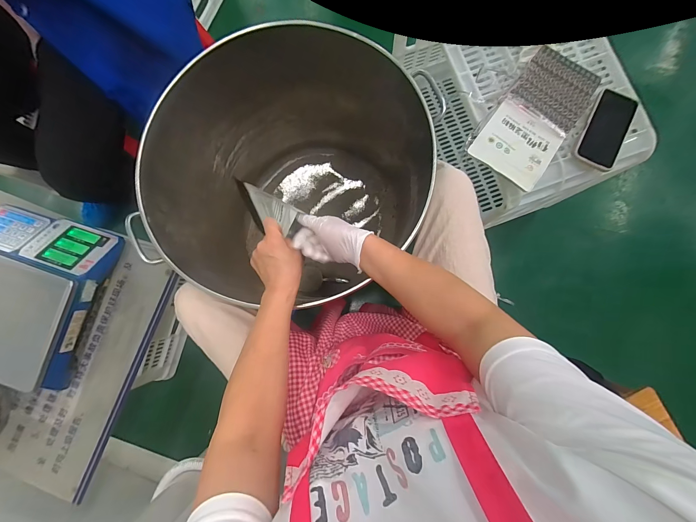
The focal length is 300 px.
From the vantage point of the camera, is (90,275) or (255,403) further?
(90,275)

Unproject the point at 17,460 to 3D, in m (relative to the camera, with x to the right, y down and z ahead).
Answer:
(-0.703, 0.425, 0.632)

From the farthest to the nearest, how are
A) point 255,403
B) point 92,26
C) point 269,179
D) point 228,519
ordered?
point 269,179 > point 92,26 > point 255,403 > point 228,519

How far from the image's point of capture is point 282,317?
17.08 inches

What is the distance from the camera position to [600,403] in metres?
0.211

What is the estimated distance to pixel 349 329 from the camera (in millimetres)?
645

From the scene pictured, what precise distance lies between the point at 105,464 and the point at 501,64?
57.62 inches

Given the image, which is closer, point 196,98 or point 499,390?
point 499,390

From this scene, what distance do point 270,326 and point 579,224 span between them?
3.539 feet

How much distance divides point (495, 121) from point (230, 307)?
0.610 meters

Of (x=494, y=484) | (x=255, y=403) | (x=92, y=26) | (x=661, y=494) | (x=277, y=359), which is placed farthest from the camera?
(x=92, y=26)

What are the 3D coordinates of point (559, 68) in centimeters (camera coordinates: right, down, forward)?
(43.2, -39.3, 60.5)

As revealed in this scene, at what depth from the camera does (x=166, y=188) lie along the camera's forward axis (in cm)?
61.0

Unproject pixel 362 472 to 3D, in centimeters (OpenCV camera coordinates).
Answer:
(1.2, 17.3, 24.3)

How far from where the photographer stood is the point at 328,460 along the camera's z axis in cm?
27.0

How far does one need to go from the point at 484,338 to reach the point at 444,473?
160 mm

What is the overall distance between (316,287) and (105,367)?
542mm

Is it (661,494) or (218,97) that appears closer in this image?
(661,494)

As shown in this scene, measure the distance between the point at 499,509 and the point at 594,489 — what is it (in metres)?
0.050

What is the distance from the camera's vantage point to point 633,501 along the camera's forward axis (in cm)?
14.6

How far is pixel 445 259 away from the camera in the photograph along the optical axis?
52.0 cm

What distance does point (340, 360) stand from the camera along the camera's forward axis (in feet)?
1.612

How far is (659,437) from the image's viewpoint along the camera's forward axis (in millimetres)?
176
